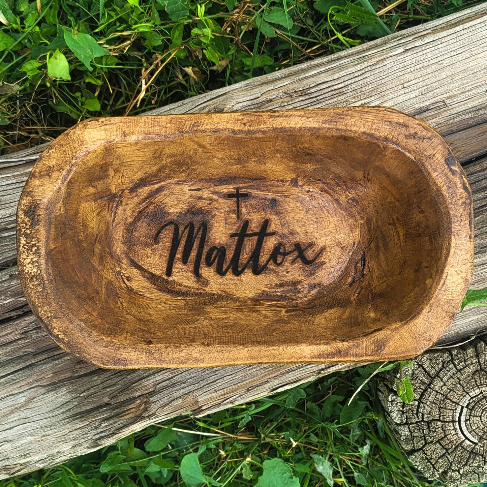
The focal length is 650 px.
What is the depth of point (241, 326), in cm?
39.6
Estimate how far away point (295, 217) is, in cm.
41.8
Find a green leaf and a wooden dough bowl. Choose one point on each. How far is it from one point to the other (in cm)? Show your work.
Green leaf: at (83, 47), depth ≈ 38.2 cm
Wooden dough bowl: at (245, 236), depth ≈ 41.8 cm
Offset in the image plane ≈ 14.5 cm
Depth offset = 41.8 − 38.2 = 3.6 cm
Total distance = √(offset in the image plane² + depth offset²) = √(14.5² + 3.6²) = 14.9 cm
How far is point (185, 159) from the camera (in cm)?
39.6
